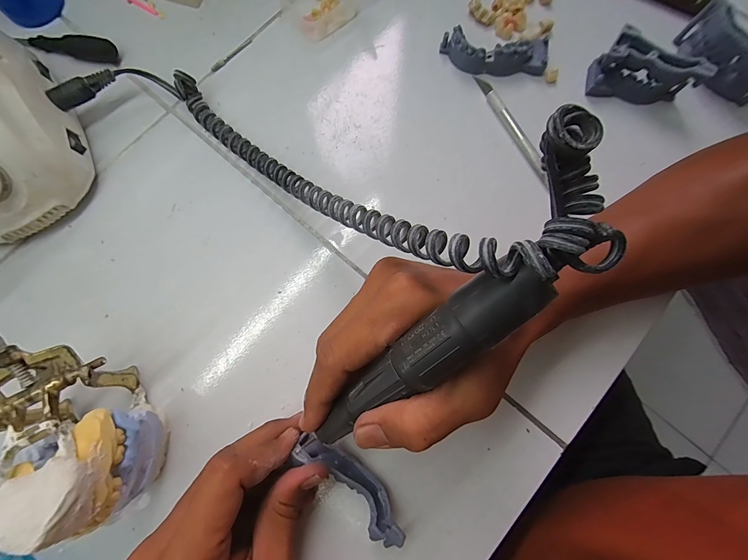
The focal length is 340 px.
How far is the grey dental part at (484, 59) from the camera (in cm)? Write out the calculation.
Edge pixels: (439, 46), (547, 62)
Actual span ≈ 9.0 cm
Apparent span = √((547 - 439)² + (62 - 46)²) = 109 px
Depth = focal length × actual span / apparent span = 340 × 9.0 / 109 = 28.1 cm
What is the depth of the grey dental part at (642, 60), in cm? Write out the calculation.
Edge pixels: (587, 69), (717, 69)
Actual span ≈ 9.9 cm
Apparent span = 717 - 587 = 130 px
Depth = focal length × actual span / apparent span = 340 × 9.9 / 130 = 25.9 cm
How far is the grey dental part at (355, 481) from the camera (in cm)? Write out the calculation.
Edge pixels: (299, 438), (405, 538)
Actual span ≈ 9.3 cm
Apparent span = √((405 - 299)² + (538 - 438)²) = 146 px
Depth = focal length × actual span / apparent span = 340 × 9.3 / 146 = 21.7 cm
